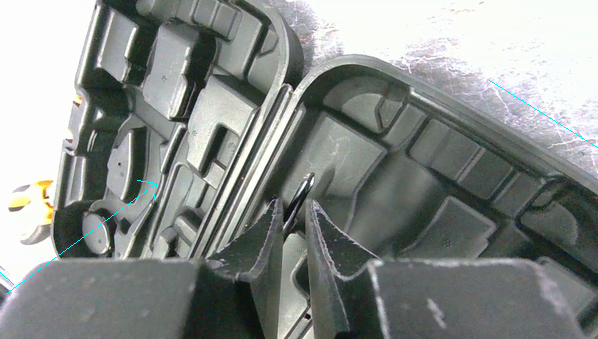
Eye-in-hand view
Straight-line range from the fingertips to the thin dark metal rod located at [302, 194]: 0.3in.
